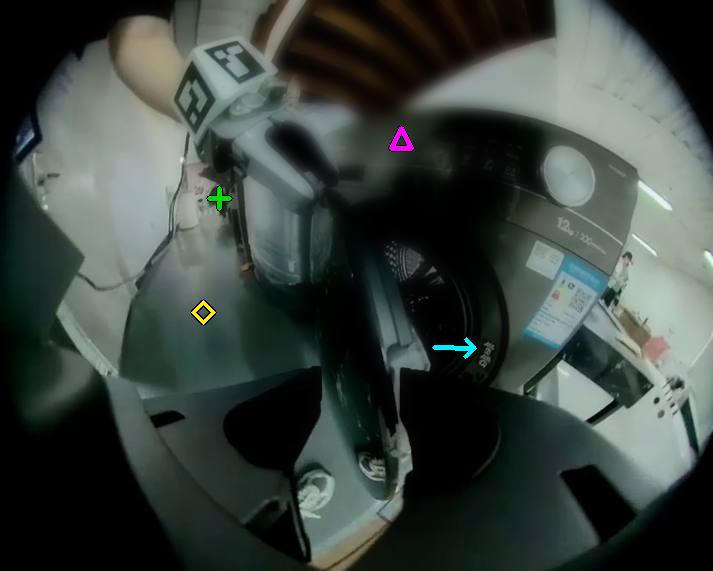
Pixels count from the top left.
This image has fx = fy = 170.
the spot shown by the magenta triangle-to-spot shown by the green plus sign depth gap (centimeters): 284.0
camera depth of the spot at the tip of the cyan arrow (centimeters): 23.5
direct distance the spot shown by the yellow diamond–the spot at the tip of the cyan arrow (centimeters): 138.6
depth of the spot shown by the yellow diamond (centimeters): 87.5
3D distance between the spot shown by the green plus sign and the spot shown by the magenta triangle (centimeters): 481.3
